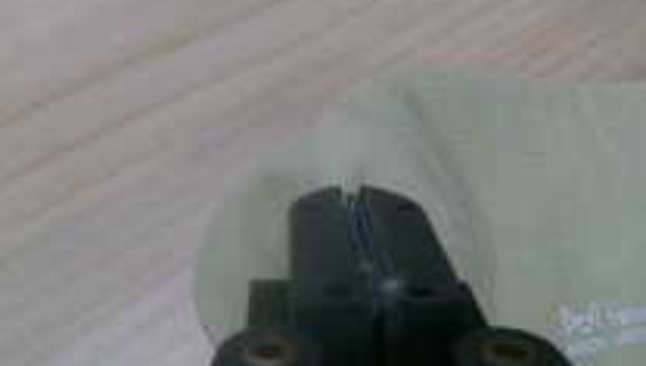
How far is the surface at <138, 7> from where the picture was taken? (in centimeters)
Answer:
17.6 centimeters
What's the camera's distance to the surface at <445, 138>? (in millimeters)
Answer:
168 millimeters
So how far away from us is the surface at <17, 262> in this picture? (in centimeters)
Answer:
14.0 centimeters
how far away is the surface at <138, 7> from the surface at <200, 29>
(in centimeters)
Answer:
1.7 centimeters
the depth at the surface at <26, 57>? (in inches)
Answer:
6.4 inches
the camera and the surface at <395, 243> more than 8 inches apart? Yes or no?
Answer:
no
